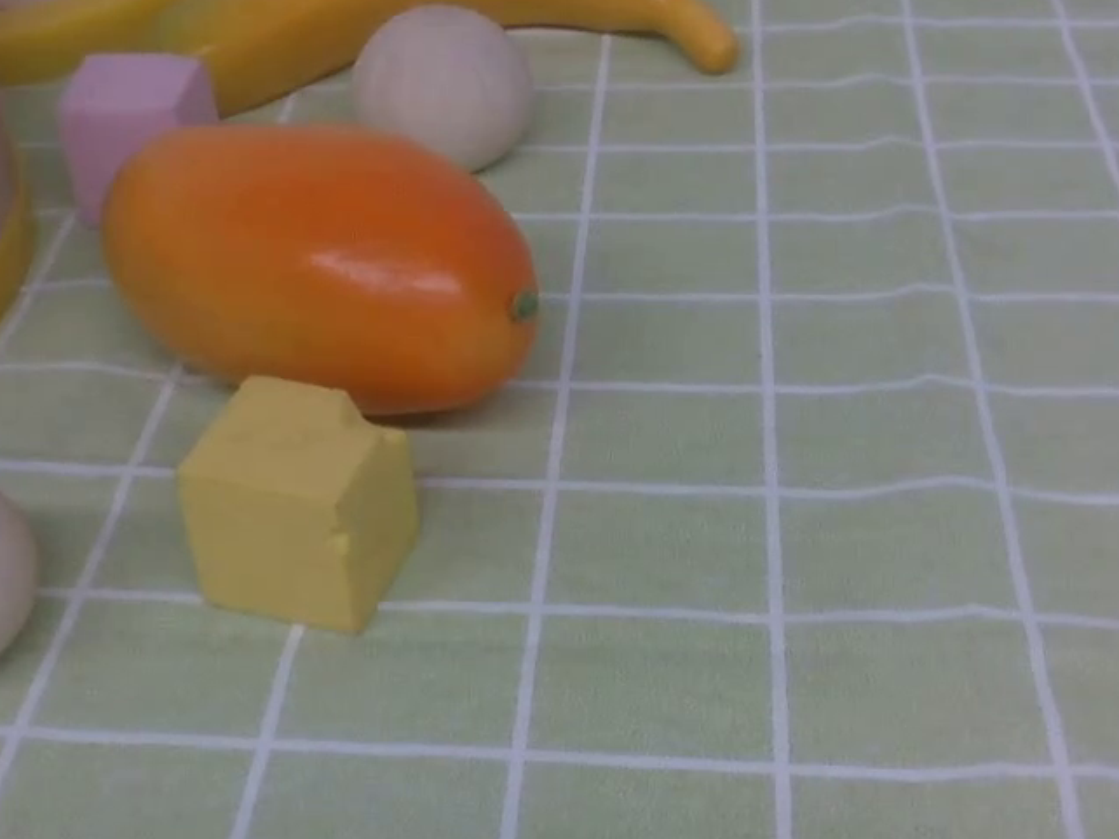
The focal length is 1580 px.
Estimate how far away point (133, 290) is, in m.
0.368
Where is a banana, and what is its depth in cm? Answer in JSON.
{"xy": [337, 20], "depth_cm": 49.4}
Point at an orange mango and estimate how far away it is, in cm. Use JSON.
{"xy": [321, 267], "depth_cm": 33.8}
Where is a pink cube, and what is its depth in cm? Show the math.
Position in the image: (131, 110)
Edges: (66, 162), (190, 58)
Size in pixels = √((190 − 66)² + (162 − 58)²) = 162 px
Physical size ≈ 4.4 cm
Depth = focal length × physical size / size in pixels = 1580 × 4.4 / 162 = 42.9 cm
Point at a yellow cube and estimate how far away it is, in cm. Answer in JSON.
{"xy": [298, 503], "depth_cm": 29.9}
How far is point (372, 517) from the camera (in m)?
0.314
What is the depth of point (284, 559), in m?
0.311
